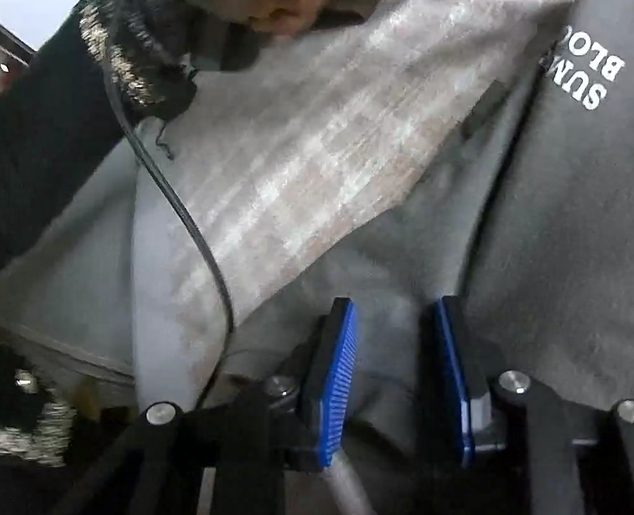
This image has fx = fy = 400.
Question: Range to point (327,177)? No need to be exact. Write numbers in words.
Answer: two hundred thirteen millimetres

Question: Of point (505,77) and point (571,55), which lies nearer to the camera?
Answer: point (571,55)

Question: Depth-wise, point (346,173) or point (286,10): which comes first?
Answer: point (286,10)

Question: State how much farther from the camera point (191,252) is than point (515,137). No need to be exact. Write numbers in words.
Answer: one hundred seventy-nine millimetres

